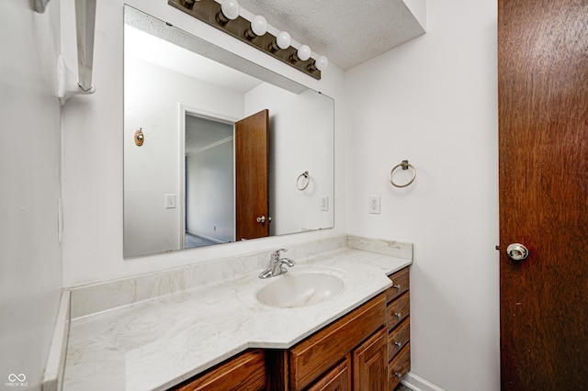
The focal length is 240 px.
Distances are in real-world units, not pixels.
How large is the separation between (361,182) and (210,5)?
1281mm

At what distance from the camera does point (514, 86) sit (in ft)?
3.33

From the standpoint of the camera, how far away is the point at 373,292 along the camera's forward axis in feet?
3.12

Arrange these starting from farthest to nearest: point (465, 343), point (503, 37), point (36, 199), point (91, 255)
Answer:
point (465, 343)
point (503, 37)
point (91, 255)
point (36, 199)

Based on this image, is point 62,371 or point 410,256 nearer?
point 62,371

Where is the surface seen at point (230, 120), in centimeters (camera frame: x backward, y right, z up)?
(-116, -31, 37)

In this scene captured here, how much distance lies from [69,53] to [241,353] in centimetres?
107

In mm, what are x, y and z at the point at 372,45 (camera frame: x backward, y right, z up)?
(-1469, 490, 936)

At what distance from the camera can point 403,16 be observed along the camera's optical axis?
1.23 m

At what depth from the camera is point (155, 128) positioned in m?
0.95

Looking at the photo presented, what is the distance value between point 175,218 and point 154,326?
1.35 ft

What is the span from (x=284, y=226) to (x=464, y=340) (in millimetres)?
1117

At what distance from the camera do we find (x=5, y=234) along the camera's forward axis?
24cm

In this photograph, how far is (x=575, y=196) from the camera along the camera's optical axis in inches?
35.2

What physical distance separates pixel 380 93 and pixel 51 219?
1.69 m

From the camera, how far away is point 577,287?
2.94 feet

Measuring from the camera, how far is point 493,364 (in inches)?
45.0

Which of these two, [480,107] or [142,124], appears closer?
[142,124]

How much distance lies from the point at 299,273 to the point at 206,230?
51 cm

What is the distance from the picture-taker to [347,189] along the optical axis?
69.0 inches

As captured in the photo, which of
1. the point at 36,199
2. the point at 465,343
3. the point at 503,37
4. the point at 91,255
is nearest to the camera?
the point at 36,199

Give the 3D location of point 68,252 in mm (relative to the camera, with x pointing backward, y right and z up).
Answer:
(-750, -717, -183)

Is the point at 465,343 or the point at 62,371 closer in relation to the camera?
the point at 62,371
